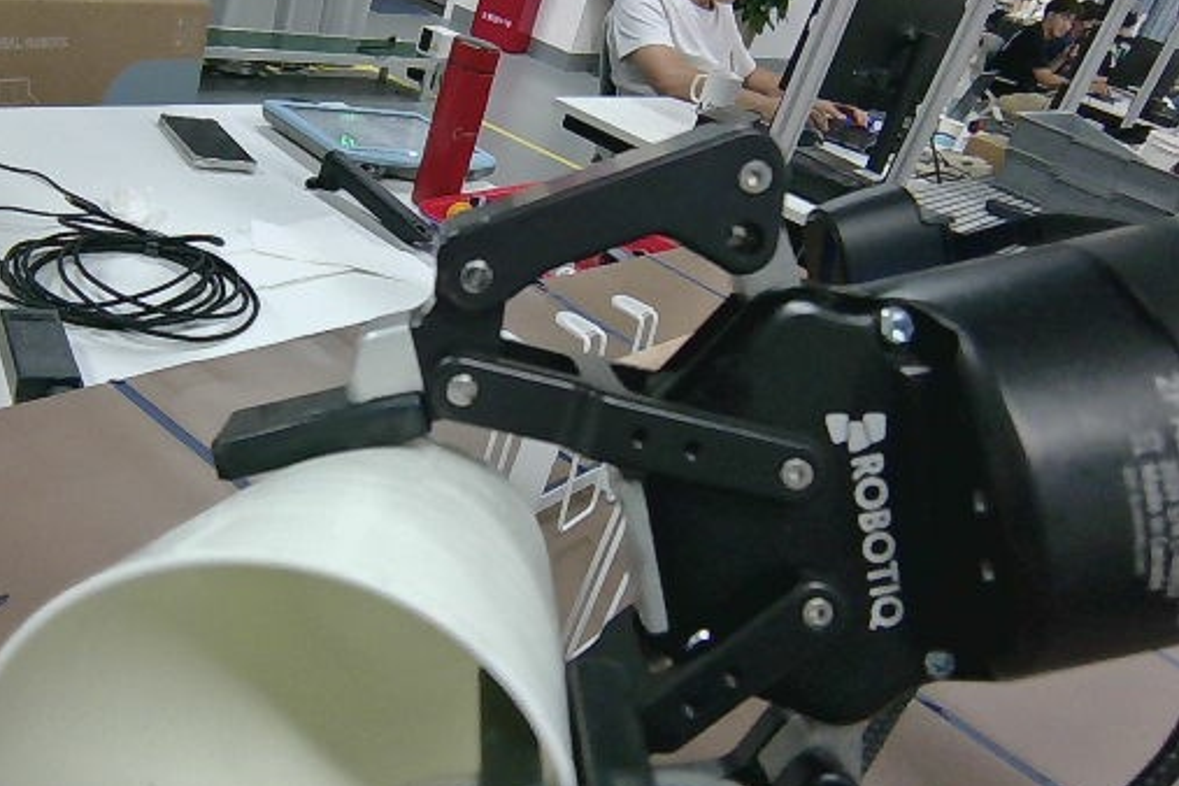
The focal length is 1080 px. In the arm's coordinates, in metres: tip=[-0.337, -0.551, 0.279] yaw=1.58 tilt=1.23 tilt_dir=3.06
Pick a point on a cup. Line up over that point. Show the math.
Cup: at (275, 666)
Spot straight below the gripper: (563, 725)
Error right in the picture ≈ -0.044 m
Error up in the picture ≈ 0.027 m
Picture right, in the arm's axes = (cos(yaw), sin(yaw)) = (cos(1.58), sin(1.58)) = (-0.009, 1.000)
Picture up, in the arm's axes = (-sin(yaw), cos(yaw)) = (-1.000, -0.009)
Move = error right × picture right + error up × picture up = -0.044 × (-0.009, 1.000) + 0.027 × (-1.000, -0.009) = (-0.027, -0.044) m
Target = tip + move = (-0.337, -0.551) + (-0.027, -0.044) = (-0.364, -0.595) m
Length of the move = √((-0.027)² + (-0.044)²) = 0.052 m
Lined up already (within 0.02 m)? 0.052 ≥ 0.02, so no
